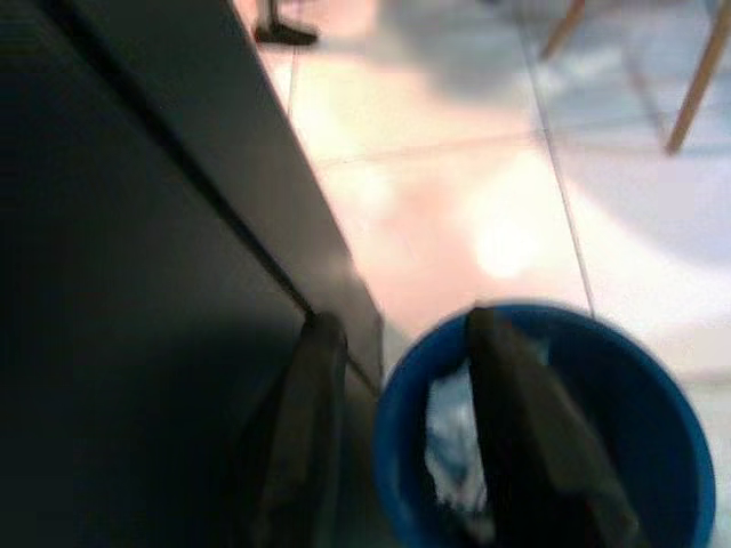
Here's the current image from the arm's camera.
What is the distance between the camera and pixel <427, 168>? 0.873 meters
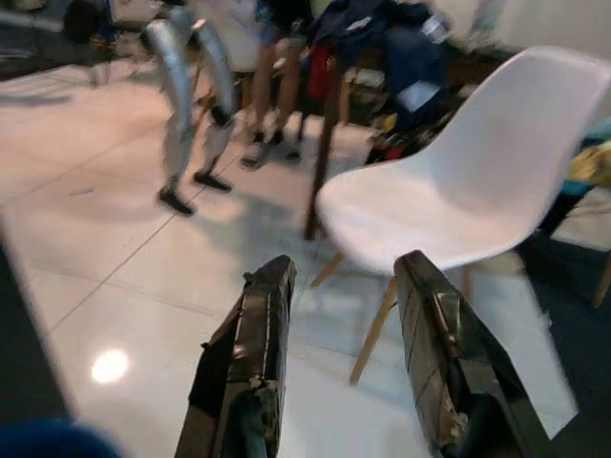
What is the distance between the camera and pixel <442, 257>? 0.719 meters
